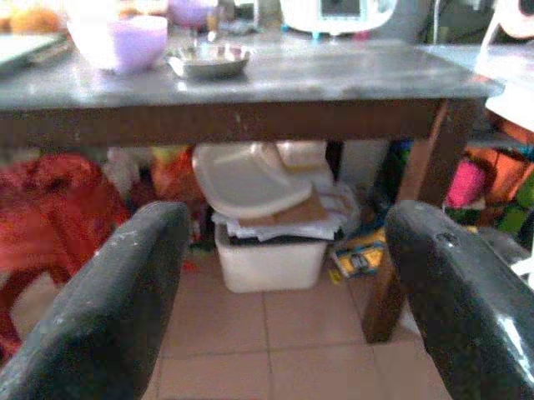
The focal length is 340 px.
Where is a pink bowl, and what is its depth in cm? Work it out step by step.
Pixel: (125, 46)
Edges: (77, 48), (166, 42)
Size in pixels = √((166 - 77)² + (48 - 42)²) = 89 px
Real size ≈ 12.6 cm
Depth = focal length × real size / size in pixels = 340 × 12.6 / 89 = 48.1 cm
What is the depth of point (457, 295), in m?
0.065
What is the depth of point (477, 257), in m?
0.067
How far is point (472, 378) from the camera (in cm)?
6.2
